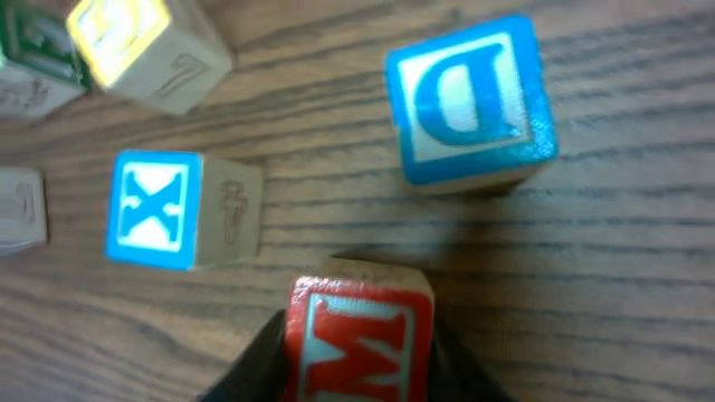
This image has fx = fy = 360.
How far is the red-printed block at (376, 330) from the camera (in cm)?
7.4
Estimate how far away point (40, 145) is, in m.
0.154
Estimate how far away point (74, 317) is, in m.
0.143
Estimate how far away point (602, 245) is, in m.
0.089
